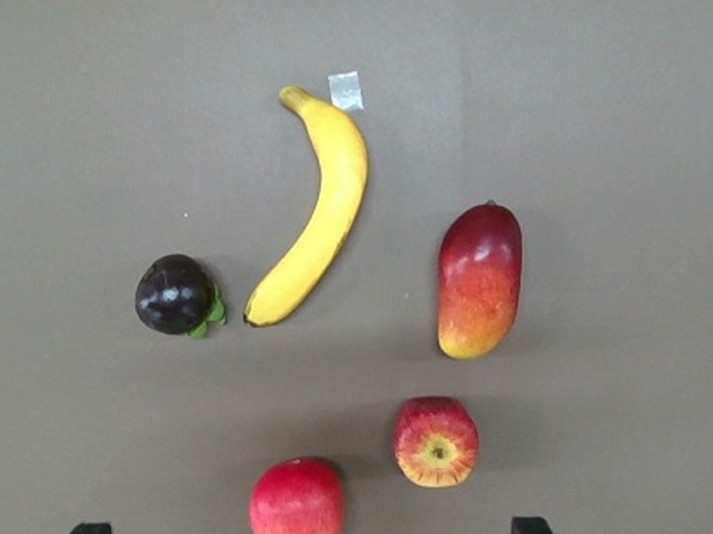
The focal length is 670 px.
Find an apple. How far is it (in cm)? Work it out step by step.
Position in the image: (436, 430)
Edge pixels: (436, 396), (436, 486)
Span in the image = 486 - 396 = 90 px
Real span ~ 7.0 cm
Distance from the camera = focal length * real span / span in the image = 670 * 7.0 / 90 = 52.1 cm
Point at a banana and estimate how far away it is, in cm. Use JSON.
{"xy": [290, 281], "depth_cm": 52.4}
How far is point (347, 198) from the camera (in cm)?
51.4
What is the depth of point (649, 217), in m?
0.54
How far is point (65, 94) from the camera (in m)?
0.54
